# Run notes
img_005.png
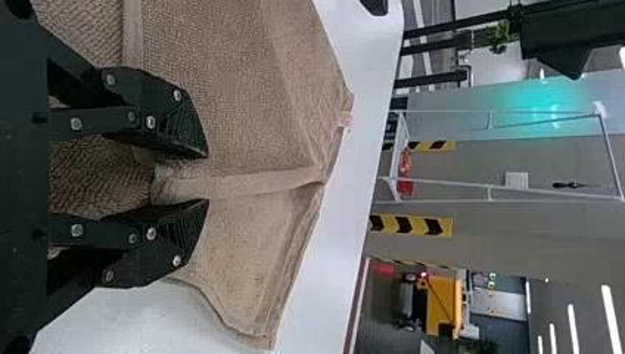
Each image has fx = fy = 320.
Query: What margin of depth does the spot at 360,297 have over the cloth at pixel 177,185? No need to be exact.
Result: Roughly 2739 millimetres
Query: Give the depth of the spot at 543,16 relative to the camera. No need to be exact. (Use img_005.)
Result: Roughly 1665 millimetres
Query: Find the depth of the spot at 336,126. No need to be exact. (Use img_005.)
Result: Roughly 398 millimetres
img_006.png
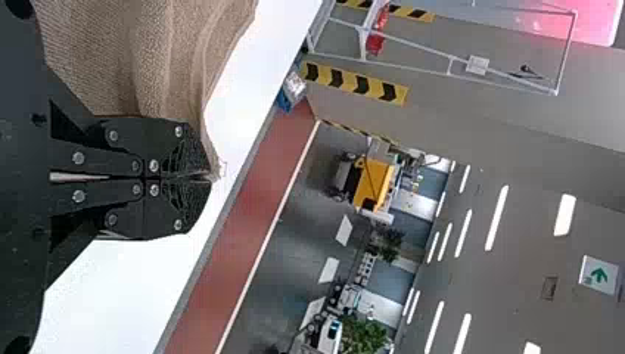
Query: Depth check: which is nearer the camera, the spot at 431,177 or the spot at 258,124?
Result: The spot at 258,124
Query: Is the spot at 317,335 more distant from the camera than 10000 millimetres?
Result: No
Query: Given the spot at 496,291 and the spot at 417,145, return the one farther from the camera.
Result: The spot at 496,291
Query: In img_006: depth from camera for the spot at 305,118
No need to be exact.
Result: Roughly 2907 millimetres
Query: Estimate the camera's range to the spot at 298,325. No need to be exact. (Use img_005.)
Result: Roughly 338 millimetres
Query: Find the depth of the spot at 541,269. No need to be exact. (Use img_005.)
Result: Roughly 2136 millimetres
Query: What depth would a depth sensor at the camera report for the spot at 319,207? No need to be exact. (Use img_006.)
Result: Roughly 4469 millimetres
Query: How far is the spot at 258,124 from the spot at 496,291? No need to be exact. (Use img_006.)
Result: Roughly 5421 millimetres
